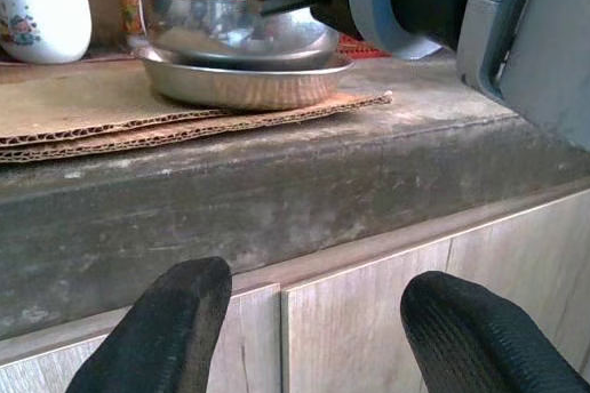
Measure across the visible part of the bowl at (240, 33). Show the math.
Real size ≈ 13.2 cm
Opposite edges: (146, 28), (337, 39)
Apparent size = √((337 − 146)² + (39 − 28)²) = 191 px
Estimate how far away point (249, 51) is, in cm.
29.6
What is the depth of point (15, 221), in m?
0.214
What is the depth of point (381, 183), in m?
0.314
